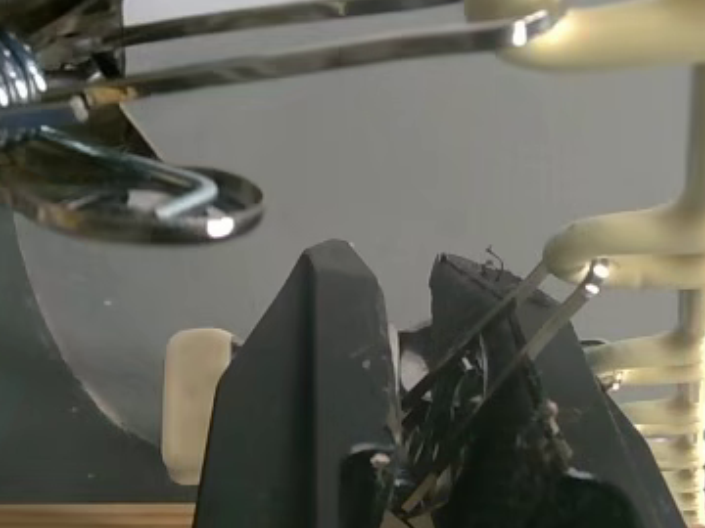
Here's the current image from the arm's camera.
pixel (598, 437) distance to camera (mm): 68
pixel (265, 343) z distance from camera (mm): 76
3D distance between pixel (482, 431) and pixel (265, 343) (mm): 23
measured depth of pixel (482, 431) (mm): 75
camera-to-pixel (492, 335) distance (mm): 81
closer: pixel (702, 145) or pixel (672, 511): pixel (672, 511)
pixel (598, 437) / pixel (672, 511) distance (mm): 8
